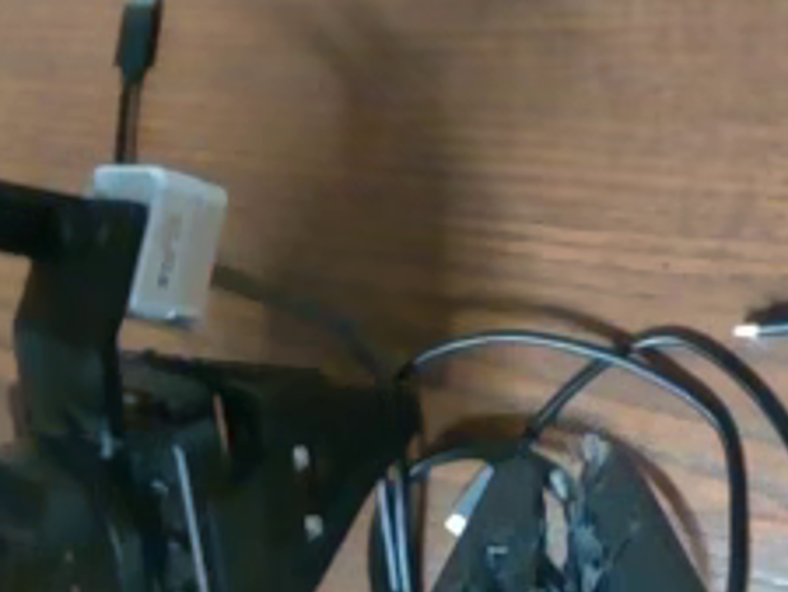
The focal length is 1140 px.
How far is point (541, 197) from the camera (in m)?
0.400
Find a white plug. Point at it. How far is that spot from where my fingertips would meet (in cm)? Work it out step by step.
Where the fingertips would meet: pixel (529, 576), depth ≈ 9.5 cm
White plug: pixel (187, 201), depth ≈ 32.3 cm
Ahead = object depth − fingertip depth = 32.3 − 9.5 = 22.8 cm
Right of the fingertips ≈ -9.7 cm
Down from the fingertips ≈ -2.3 cm
Straight-line distance = √(ahead² + right² + down²) = √(22.8² + (-9.7)² + (-2.3)²) = 24.9 cm
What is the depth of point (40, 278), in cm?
31.8
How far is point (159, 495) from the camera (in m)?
0.300
